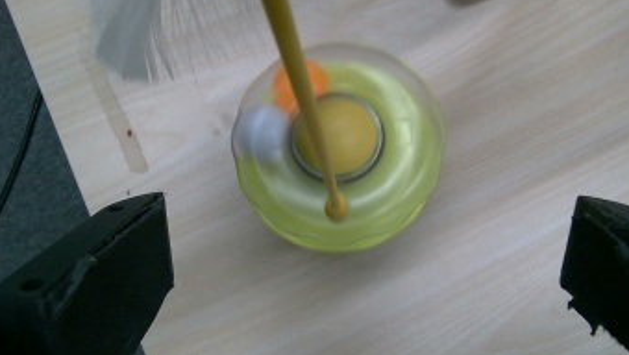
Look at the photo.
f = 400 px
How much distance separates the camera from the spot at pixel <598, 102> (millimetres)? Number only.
221
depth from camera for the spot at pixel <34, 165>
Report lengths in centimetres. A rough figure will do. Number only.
86
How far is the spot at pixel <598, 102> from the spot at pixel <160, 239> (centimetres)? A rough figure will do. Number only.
24
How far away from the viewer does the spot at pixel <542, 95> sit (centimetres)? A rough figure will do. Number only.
22
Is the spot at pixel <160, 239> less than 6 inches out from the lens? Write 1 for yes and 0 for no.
1
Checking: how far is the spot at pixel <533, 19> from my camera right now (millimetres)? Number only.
229
